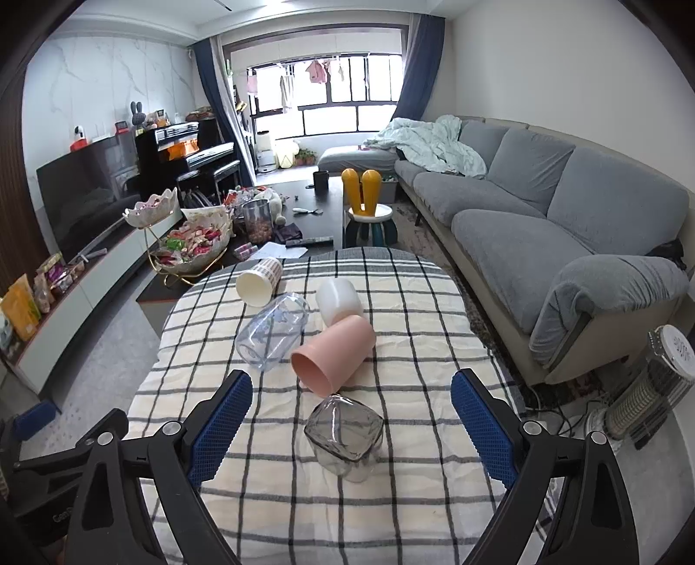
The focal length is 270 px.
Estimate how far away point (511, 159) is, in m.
1.353
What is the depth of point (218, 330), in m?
0.434
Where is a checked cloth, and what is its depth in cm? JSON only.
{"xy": [428, 501], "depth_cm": 21.7}
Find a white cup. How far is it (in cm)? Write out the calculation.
Location: (336, 297)
Edge pixels: (318, 306), (356, 292)
Size in pixels = √((356 - 318)² + (306 - 292)²) = 40 px
Physical size ≈ 6.3 cm
Distance from the camera = focal length · physical size / size in pixels = 270 · 6.3 / 40 = 42.5 cm
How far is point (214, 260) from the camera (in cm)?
70.5
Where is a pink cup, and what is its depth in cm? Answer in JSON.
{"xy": [326, 360], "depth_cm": 30.3}
